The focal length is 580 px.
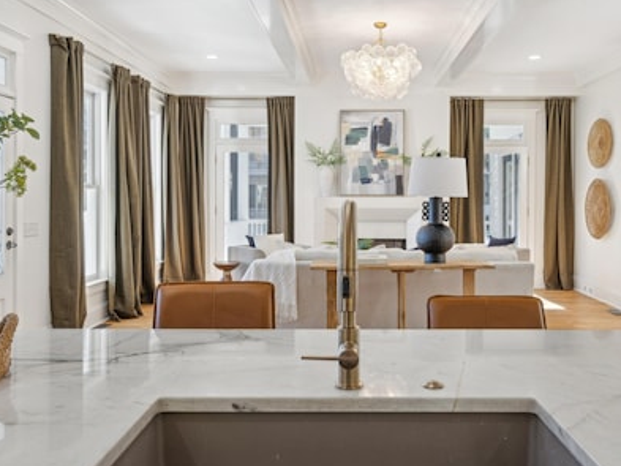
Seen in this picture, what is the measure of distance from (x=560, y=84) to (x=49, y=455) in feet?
24.6

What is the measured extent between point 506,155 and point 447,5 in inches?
140

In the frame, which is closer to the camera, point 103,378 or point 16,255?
point 103,378

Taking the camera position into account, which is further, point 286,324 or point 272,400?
point 286,324

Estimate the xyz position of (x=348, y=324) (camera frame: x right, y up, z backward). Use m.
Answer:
(0.07, -0.16, -1.06)

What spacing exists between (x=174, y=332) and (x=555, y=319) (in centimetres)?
479

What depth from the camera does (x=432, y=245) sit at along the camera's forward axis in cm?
398

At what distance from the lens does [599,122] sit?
6.44 meters

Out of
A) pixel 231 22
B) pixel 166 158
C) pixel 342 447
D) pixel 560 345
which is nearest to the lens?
pixel 342 447

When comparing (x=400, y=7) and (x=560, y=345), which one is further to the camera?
(x=400, y=7)

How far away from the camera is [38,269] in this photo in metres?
4.47

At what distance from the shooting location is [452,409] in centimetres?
102

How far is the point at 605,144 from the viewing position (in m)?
6.23

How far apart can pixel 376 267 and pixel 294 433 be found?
299 centimetres

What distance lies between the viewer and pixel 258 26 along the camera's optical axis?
5.22 meters

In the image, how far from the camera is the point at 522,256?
5.33m

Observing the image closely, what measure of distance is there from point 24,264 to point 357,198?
4.16 meters

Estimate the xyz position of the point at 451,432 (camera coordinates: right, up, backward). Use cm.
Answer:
(25, -35, -103)

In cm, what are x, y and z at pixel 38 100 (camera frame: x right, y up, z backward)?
(-201, 99, -439)

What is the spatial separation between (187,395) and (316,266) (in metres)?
2.84

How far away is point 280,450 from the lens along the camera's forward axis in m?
1.04

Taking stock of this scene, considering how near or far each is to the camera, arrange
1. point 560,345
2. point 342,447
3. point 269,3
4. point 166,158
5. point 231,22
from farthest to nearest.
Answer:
point 166,158 > point 231,22 > point 269,3 > point 560,345 > point 342,447

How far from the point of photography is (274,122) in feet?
24.5
